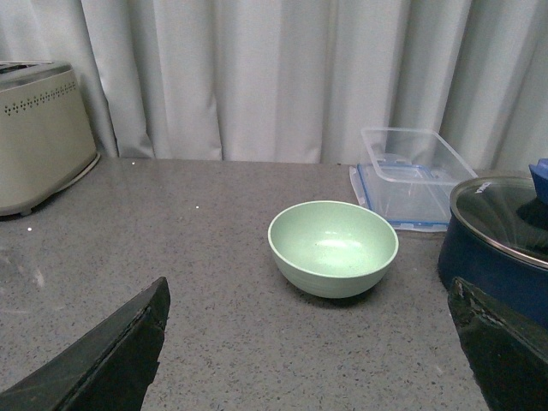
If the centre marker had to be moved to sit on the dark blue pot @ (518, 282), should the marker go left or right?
right
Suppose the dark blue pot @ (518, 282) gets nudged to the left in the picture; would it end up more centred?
yes
